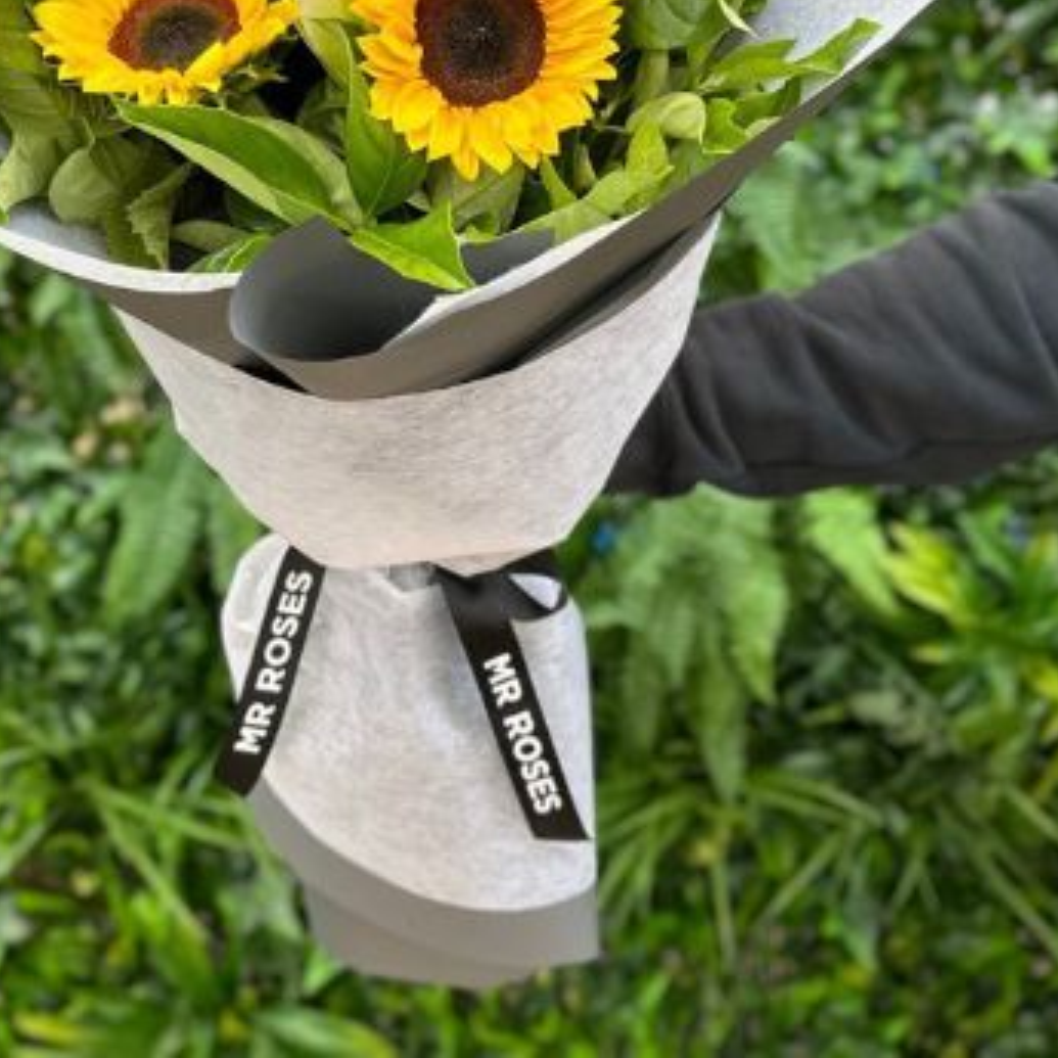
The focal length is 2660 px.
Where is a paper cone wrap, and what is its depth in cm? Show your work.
Pixel: (440, 440)
Opposite edges: (225, 476), (654, 391)
Size in the image = √((654 − 225)² + (476 − 391)²) = 437 px
Actual size ≈ 15.7 cm
Depth = focal length × actual size ÷ size in the image = 2660 × 15.7 ÷ 437 = 95.6 cm
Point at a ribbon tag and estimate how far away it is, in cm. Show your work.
Pixel: (513, 691)
Opposite edges: (483, 575), (553, 838)
Size in the image = √((553 − 483)² + (838 − 575)²) = 272 px
Actual size ≈ 10.9 cm
Depth = focal length × actual size ÷ size in the image = 2660 × 10.9 ÷ 272 = 106.6 cm
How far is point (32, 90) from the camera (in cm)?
92.9
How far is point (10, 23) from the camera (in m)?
0.920
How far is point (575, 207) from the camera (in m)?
0.877
